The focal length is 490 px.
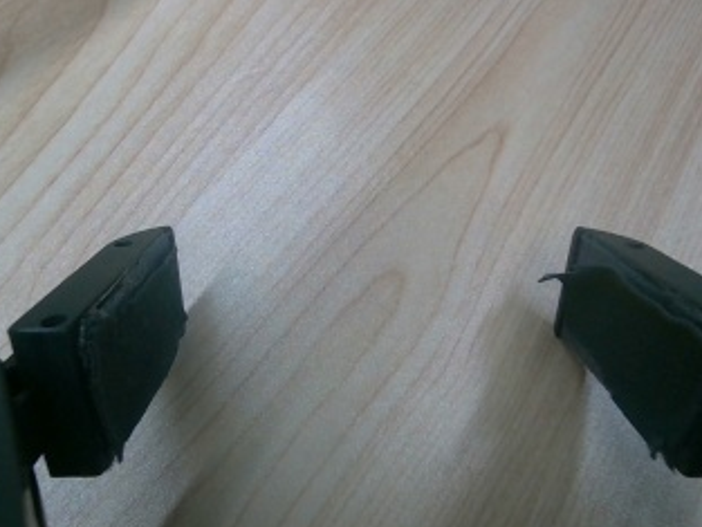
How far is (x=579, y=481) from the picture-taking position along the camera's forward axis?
0.091m

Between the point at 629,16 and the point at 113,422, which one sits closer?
the point at 113,422

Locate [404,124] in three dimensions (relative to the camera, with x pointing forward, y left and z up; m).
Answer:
(0.125, -0.014, 0.036)

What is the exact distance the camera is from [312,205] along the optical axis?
0.375 ft

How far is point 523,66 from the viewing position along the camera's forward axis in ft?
0.444

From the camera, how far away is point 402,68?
5.25 inches

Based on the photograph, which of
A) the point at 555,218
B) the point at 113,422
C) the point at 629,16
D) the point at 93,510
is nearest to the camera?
the point at 113,422

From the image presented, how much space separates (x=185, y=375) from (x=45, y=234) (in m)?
0.048

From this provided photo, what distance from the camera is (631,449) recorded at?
94 millimetres

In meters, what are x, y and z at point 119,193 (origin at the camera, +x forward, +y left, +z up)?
(0.114, 0.055, 0.017)

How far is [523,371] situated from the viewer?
3.92 inches

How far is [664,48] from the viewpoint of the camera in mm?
140

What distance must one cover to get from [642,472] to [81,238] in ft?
0.411

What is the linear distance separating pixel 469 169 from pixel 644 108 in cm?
5.2

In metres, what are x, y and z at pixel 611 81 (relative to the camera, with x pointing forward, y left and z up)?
(0.134, -0.071, 0.049)

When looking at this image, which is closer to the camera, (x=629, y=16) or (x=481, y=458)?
(x=481, y=458)

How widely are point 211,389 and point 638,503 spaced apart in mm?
83

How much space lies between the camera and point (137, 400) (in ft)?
0.239

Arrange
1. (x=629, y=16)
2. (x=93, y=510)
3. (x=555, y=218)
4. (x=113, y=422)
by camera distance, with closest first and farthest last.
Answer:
1. (x=113, y=422)
2. (x=93, y=510)
3. (x=555, y=218)
4. (x=629, y=16)

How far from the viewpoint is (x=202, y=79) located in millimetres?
130

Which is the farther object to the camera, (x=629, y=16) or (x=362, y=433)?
(x=629, y=16)

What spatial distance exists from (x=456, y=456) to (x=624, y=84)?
0.109m
